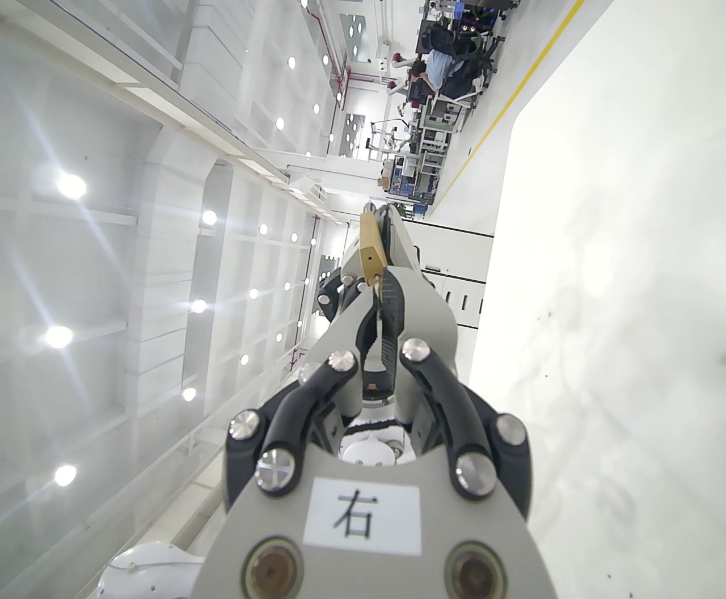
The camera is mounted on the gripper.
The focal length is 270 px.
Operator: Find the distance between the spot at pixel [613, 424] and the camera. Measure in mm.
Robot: 203 mm
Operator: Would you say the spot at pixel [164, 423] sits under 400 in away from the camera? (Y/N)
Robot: Y
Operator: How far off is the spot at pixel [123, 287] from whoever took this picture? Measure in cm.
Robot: 336.4 cm
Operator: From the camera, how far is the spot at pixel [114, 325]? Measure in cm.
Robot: 329.7 cm
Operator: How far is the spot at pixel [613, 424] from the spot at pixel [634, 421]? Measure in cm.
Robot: 2.1 cm
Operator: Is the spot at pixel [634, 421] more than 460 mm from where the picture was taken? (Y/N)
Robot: N
